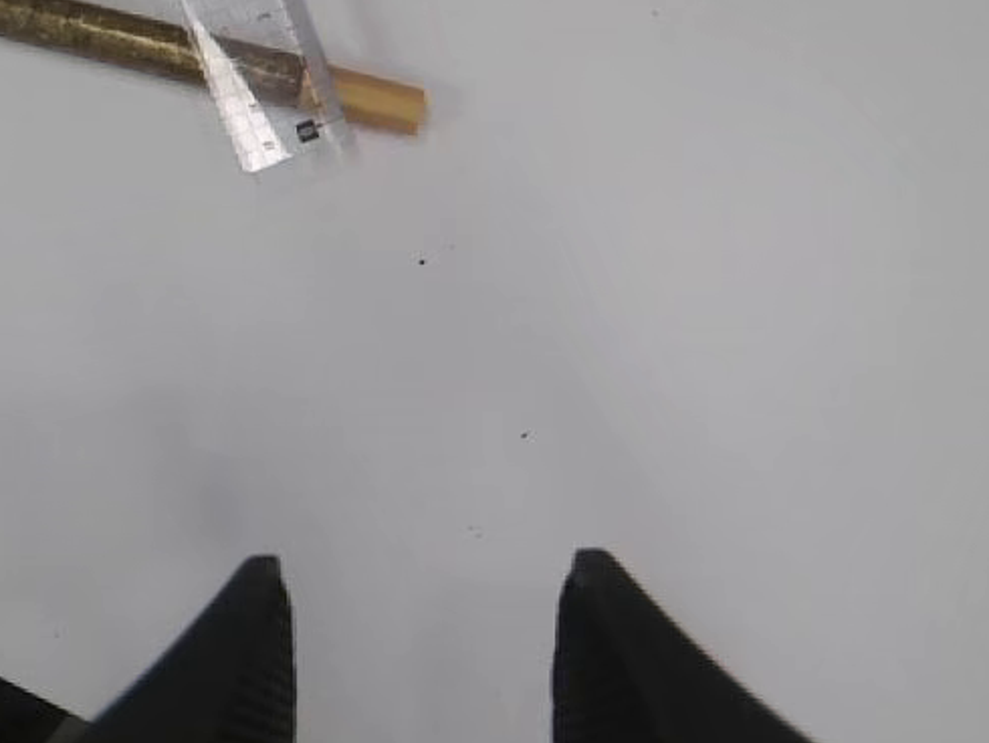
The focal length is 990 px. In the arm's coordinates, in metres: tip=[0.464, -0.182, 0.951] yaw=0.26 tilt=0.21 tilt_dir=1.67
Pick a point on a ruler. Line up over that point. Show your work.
Ruler: at (251, 27)
Where the gripper would land: (388, 337)
Error right in the picture ≈ -0.036 m
Error up in the picture ≈ 0.083 m
Picture right, in the arm's axes = (cos(yaw), sin(yaw)) = (cos(0.26), sin(0.26)) = (0.966, 0.257)
Picture up, in the arm's axes = (-sin(yaw), cos(yaw)) = (-0.257, 0.966)
Move = error right * picture right + error up * picture up = -0.036 * (0.966, 0.257) + 0.083 * (-0.257, 0.966) = (-0.056, 0.071) m
Target = tip + move = (0.464, -0.182) + (-0.056, 0.071) = (0.408, -0.111) m
Length of the move = sqrt((-0.056)^2 + 0.071^2) = 0.090 m
Lined up to begin with (within 0.02 m)? 0.090 >= 0.02, so no
